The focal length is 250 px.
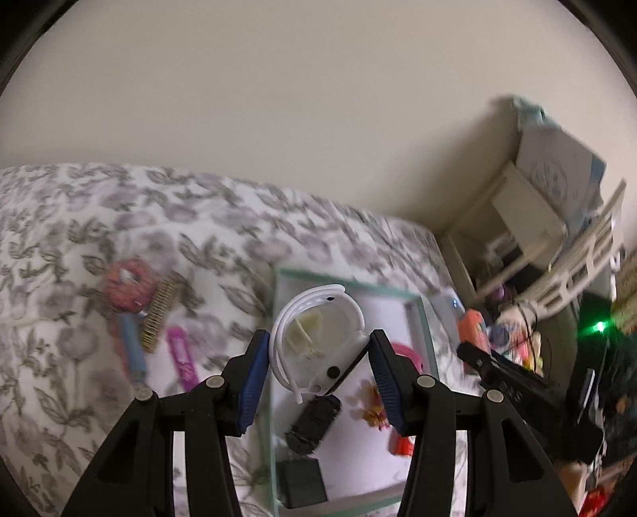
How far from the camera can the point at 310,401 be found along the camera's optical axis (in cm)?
22.0

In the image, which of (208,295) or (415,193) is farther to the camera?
(415,193)

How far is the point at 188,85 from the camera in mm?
265

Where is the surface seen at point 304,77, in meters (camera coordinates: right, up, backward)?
(-0.020, 0.308, -0.294)

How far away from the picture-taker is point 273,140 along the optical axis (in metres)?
0.376

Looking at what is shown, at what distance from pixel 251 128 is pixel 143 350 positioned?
367 mm

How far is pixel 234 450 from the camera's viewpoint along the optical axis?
0.187 meters

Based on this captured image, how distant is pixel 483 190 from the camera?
1.658 feet

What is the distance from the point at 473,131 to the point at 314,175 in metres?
0.361

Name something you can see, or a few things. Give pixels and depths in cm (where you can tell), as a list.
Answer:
- pink clip (183, 358): 21.3 cm
- white smartwatch (339, 358): 10.4 cm
- pink ring (406, 352)
- black toy car (315, 424): 20.7 cm
- shallow green-rimmed box (346, 284)
- red toy (127, 284): 21.2 cm

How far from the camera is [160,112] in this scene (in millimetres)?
286

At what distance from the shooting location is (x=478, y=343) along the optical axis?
20.2cm

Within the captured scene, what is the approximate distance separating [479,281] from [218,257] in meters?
0.764

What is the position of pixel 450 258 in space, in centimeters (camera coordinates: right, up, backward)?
(35.3, 4.0, -58.0)

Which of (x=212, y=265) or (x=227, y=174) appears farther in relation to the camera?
(x=227, y=174)

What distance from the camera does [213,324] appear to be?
0.256 meters

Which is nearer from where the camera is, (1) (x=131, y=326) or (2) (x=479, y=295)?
(1) (x=131, y=326)

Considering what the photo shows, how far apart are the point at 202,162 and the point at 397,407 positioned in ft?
1.493
